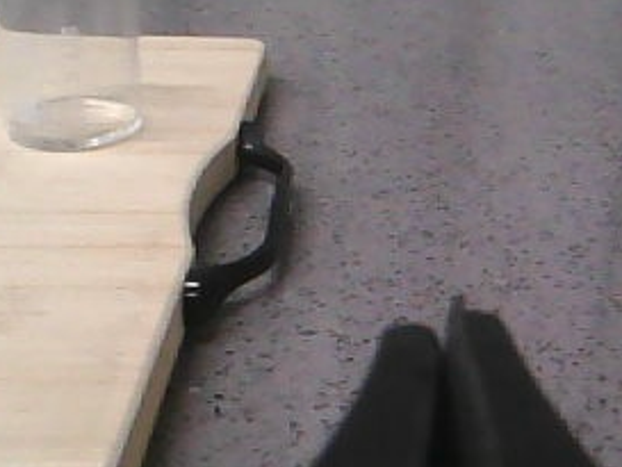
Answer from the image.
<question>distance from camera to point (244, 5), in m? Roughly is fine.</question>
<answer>The depth is 0.56 m.</answer>
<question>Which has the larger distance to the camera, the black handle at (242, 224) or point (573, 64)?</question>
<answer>Point (573, 64) is deeper.</answer>
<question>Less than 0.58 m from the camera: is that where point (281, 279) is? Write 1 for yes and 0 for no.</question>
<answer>1</answer>
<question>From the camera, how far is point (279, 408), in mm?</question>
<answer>Roughly 273 mm from the viewpoint.</answer>
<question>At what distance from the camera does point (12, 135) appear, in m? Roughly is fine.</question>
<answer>The camera is 0.37 m from point (12, 135).</answer>
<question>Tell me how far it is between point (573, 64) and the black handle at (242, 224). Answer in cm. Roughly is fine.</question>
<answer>I get 20 cm.</answer>
